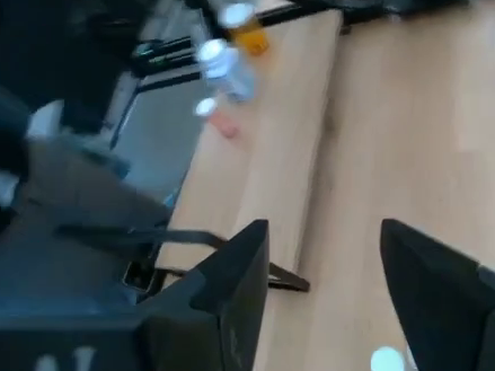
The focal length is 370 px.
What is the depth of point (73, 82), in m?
2.433
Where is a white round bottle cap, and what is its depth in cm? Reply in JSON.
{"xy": [387, 361], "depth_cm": 28.3}
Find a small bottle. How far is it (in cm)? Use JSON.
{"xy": [227, 71], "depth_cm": 49.9}
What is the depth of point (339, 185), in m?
0.454
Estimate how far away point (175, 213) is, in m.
0.501
